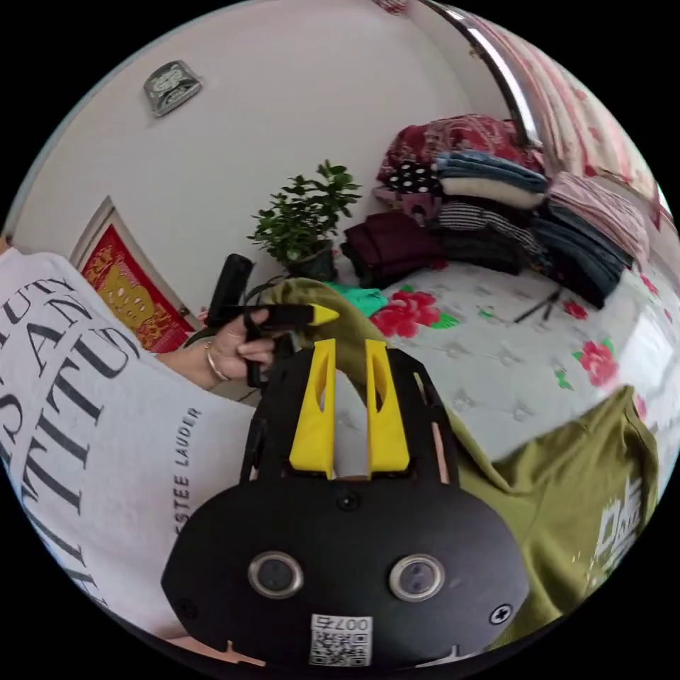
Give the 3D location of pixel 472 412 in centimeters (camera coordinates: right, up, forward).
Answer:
(32.9, -16.4, 41.5)

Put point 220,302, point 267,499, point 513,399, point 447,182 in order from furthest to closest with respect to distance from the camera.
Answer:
point 447,182
point 513,399
point 220,302
point 267,499

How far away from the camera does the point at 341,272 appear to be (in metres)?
1.129

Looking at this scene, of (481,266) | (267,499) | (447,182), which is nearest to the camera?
(267,499)

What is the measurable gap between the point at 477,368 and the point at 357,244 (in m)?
0.702

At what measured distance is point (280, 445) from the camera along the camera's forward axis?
0.065 m

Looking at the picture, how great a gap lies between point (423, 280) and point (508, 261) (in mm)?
405

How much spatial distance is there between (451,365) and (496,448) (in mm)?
264

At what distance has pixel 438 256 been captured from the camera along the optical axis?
2.510 ft

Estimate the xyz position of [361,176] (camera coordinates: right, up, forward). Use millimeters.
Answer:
(168, 1353, 1235)

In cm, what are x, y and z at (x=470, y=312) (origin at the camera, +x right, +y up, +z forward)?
(46.3, 12.0, 61.4)

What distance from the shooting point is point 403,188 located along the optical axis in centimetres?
106.3

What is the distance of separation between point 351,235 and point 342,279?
25.9 centimetres

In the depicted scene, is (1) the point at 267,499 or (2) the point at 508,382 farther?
(2) the point at 508,382

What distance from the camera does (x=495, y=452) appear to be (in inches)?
12.97

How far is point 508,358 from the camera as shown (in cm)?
45.3

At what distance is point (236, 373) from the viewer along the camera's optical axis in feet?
0.851

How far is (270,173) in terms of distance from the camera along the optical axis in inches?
40.22

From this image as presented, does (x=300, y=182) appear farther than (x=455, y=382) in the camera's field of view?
Yes

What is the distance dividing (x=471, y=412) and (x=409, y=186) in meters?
1.374

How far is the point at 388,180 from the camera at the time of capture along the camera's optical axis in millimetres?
1149

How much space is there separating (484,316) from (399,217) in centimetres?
62.0

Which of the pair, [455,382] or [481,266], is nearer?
[455,382]
